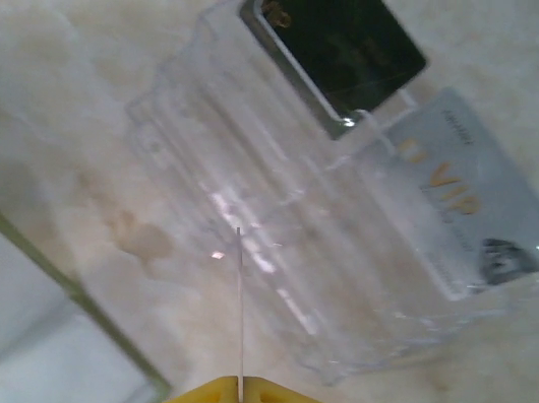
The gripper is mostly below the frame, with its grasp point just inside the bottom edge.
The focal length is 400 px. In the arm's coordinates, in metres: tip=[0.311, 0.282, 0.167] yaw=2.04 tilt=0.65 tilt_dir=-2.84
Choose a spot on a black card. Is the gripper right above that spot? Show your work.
Black card: pixel (337, 46)
Going straight down, the gripper lands at: (202, 352)
Offset right in the image ≈ 0.056 m
Offset up in the image ≈ 0.144 m
Image right, in the arm's axes = (cos(yaw), sin(yaw)) = (cos(2.04), sin(2.04)) = (-0.452, 0.892)
Image up, in the arm's axes = (-sin(yaw), cos(yaw)) = (-0.892, -0.452)
Move = offset right × image right + offset up × image up = 0.056 × (-0.452, 0.892) + 0.144 × (-0.892, -0.452) = (-0.154, -0.015) m
New position = tip + move = (0.311, 0.282) + (-0.154, -0.015) = (0.157, 0.267) m
Distance to move = √((-0.154)² + (-0.015)²) = 0.155 m
Lined up (within 0.02 m)? 0.155 ≥ 0.02, so no
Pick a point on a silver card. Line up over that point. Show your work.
Silver card: pixel (464, 203)
Going straight down, the gripper lands at: (202, 352)
Offset right in the image ≈ 0.112 m
Offset up in the image ≈ 0.070 m
Image right, in the arm's axes = (cos(yaw), sin(yaw)) = (cos(2.04), sin(2.04)) = (-0.452, 0.892)
Image up, in the arm's axes = (-sin(yaw), cos(yaw)) = (-0.892, -0.452)
Move = offset right × image right + offset up × image up = 0.112 × (-0.452, 0.892) + 0.070 × (-0.892, -0.452) = (-0.113, 0.068) m
New position = tip + move = (0.311, 0.282) + (-0.113, 0.068) = (0.198, 0.350) m
Distance to move = √((-0.113)² + 0.068²) = 0.132 m
Lined up already (within 0.02 m)? 0.132 ≥ 0.02, so no
